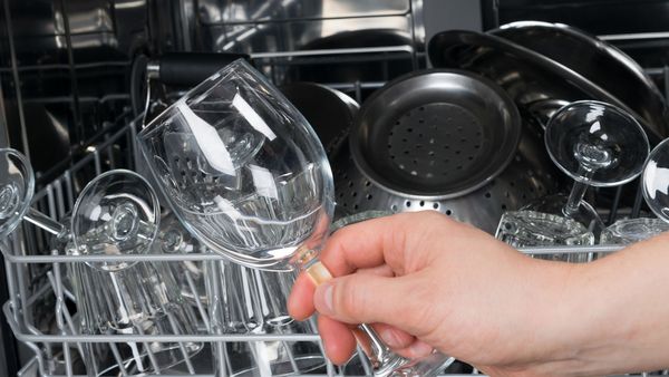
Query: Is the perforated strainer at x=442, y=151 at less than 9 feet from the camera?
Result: Yes
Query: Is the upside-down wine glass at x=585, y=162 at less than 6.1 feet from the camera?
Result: Yes
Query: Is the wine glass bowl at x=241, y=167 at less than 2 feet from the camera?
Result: No
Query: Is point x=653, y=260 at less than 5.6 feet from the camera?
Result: Yes
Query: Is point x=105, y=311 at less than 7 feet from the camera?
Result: Yes
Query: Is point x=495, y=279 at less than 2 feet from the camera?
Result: No
